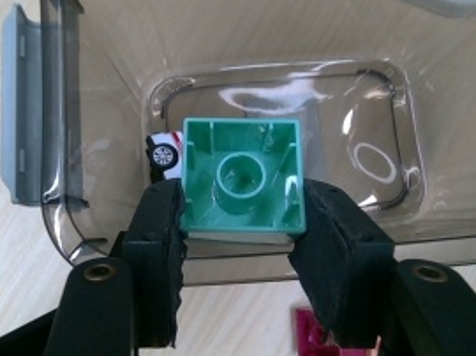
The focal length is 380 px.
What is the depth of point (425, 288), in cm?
6.6
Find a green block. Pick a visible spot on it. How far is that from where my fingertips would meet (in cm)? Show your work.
Where the fingertips would meet: at (240, 217), depth ≈ 11.4 cm
Green block: at (242, 173), depth ≈ 10.9 cm
Ahead = object depth - fingertip depth = 10.9 - 11.4 = -0.5 cm
Right of the fingertips ≈ 0.0 cm
Down from the fingertips ≈ -1.3 cm
Distance = sqrt(ahead^2 + right^2 + down^2) = sqrt((-0.5)^2 + 0.0^2 + (-1.3)^2) = 1.4 cm
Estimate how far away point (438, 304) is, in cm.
6.2
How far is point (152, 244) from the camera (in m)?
0.075
